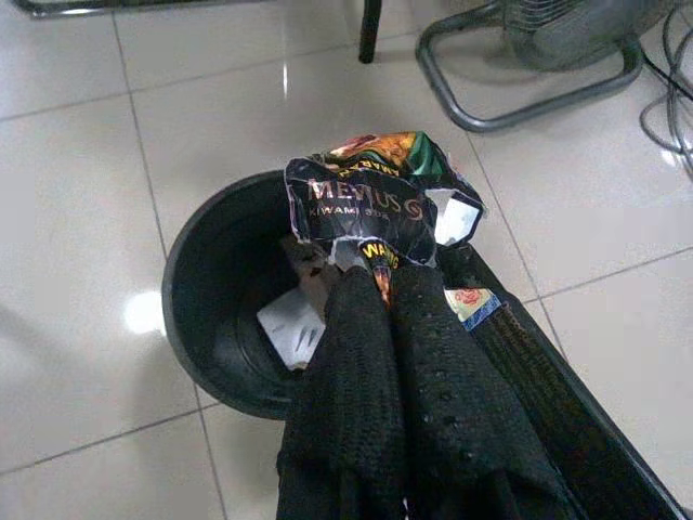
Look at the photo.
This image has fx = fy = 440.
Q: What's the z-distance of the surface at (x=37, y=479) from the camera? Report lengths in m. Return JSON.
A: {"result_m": 0.604}
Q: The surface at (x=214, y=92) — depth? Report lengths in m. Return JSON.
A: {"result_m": 0.786}
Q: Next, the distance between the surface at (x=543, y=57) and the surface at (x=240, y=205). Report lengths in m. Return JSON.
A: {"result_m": 0.520}
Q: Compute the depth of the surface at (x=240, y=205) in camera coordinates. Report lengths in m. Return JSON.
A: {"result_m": 0.476}
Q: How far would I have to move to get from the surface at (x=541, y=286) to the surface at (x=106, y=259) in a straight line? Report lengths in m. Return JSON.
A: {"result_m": 0.715}
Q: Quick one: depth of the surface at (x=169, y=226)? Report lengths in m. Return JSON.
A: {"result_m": 0.710}
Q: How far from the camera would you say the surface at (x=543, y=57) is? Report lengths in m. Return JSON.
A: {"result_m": 0.665}
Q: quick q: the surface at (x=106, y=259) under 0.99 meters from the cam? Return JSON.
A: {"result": true}
